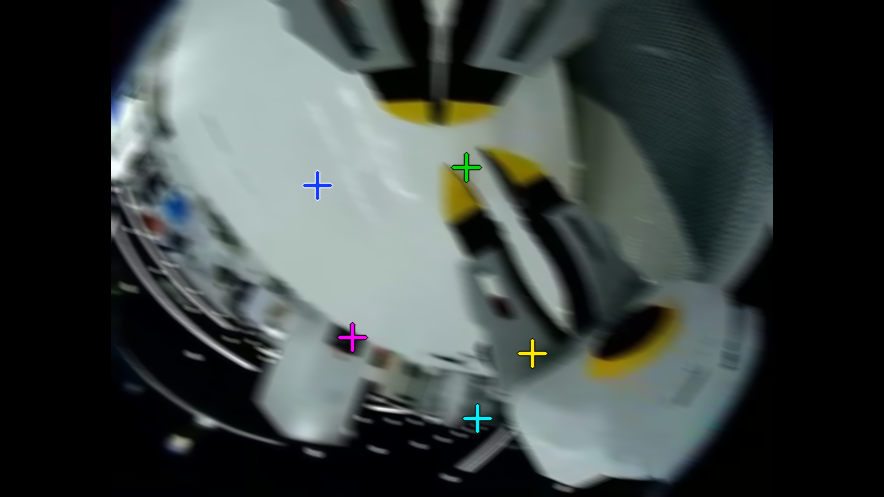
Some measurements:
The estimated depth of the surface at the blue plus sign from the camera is 28.0 cm.
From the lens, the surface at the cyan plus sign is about 322.5 cm away.
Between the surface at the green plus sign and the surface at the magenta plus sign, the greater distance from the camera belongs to the surface at the magenta plus sign.
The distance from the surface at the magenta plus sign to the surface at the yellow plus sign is 225.9 cm.
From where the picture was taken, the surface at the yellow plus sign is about 7.3 cm away.
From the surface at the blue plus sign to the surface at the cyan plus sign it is 488.2 cm.
